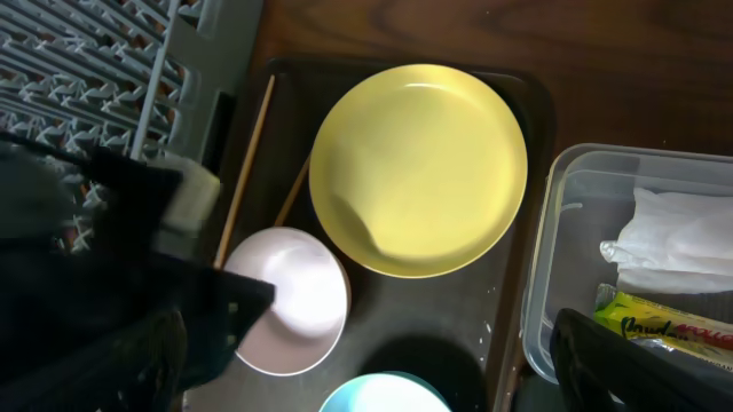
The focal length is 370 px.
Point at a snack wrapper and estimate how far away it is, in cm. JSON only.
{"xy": [659, 315], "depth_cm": 25.5}
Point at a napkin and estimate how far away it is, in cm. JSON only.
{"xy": [670, 234], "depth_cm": 24.8}
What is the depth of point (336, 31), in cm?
38.0
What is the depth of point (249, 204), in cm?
37.8
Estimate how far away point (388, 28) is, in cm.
36.4
